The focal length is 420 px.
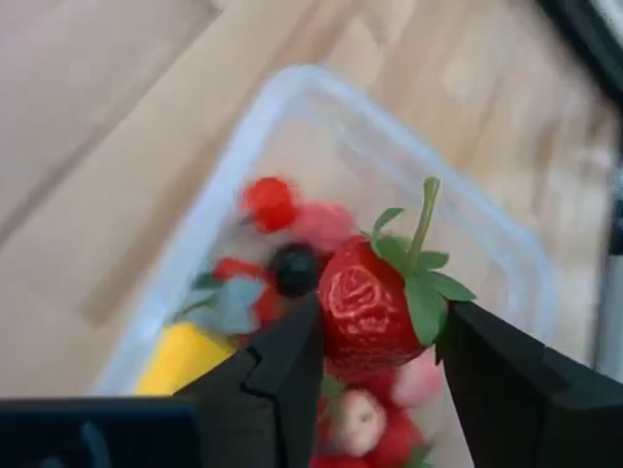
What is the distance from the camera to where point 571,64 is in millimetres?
413

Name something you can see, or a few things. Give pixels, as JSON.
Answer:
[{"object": "green stalk", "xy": [427, 212]}]

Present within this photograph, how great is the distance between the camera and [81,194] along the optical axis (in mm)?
170

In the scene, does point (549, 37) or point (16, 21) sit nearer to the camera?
point (16, 21)

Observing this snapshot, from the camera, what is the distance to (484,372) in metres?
0.074

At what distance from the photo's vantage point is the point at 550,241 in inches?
12.97

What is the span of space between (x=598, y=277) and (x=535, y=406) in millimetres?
377

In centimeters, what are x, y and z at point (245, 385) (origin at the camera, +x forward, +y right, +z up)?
(6.2, -0.9, -2.2)

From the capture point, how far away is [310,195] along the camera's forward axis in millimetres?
224

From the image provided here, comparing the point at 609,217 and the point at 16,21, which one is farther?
the point at 609,217

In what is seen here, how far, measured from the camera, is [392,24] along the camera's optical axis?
0.284 meters

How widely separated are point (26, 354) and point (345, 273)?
123mm

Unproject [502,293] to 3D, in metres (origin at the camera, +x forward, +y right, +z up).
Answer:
(0.286, 0.135, -0.042)

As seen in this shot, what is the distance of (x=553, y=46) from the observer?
40.0 centimetres

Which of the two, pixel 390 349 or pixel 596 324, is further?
pixel 596 324

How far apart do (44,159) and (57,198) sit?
16 mm

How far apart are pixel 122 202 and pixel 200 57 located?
8.2 centimetres

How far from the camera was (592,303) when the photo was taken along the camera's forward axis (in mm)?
345
